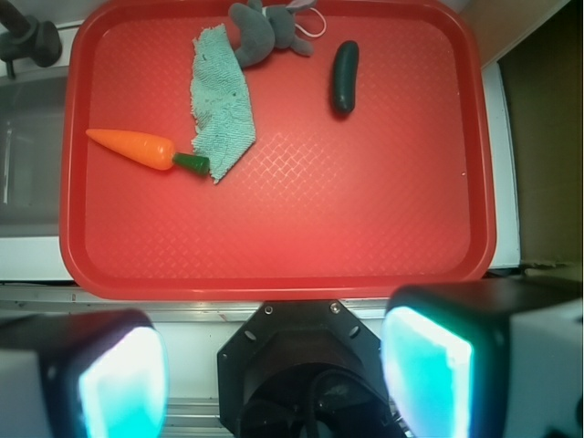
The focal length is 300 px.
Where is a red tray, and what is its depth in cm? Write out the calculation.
Position in the image: (319, 228)
Edges: (277, 51), (277, 298)
Span in the image = 298 − 51 = 247 px
Actual span ≈ 24.0 cm
Distance from the camera = focal length × actual span / span in the image = 300 × 24.0 / 247 = 29.1 cm
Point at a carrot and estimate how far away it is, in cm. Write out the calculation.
Position in the image: (137, 148)
Edges: (144, 165), (151, 135)
Span in the image = √((151 − 144)² + (165 − 135)²) = 31 px
Actual span ≈ 2.7 cm
Distance from the camera = focal length × actual span / span in the image = 300 × 2.7 / 31 = 26.1 cm
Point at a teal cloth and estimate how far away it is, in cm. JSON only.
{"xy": [221, 100], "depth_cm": 27.0}
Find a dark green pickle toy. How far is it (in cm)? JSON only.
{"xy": [344, 77], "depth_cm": 27.2}
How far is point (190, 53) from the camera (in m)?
0.293
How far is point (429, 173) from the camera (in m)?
0.291
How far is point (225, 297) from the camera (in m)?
0.271
